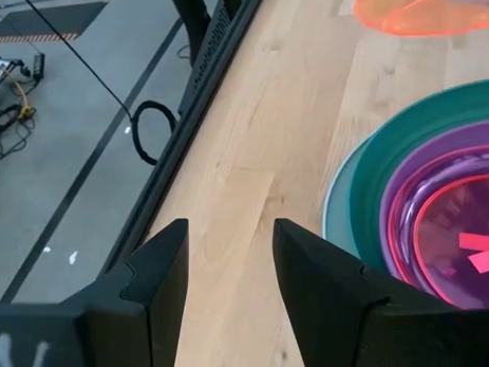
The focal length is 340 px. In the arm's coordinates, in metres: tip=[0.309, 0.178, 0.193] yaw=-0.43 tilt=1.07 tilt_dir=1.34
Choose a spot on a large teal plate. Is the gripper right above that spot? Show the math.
Large teal plate: pixel (484, 101)
Spot straight below the gripper: (305, 363)
Offset right in the picture ≈ 0.185 m
Offset up in the picture ≈ 0.179 m
Picture right, in the arm's axes = (cos(yaw), sin(yaw)) = (cos(-0.43), sin(-0.43)) = (0.909, -0.417)
Picture up, in the arm's axes = (-sin(yaw), cos(yaw)) = (0.417, 0.909)
Move = offset right * picture right + offset up * picture up = 0.185 * (0.909, -0.417) + 0.179 * (0.417, 0.909) = (0.243, 0.086) m
Target = tip + move = (0.309, 0.178) + (0.243, 0.086) = (0.552, 0.264) m
Length of the move = sqrt(0.243^2 + 0.086^2) = 0.258 m
Lined up (within 0.02 m)? 0.258 >= 0.02, so no
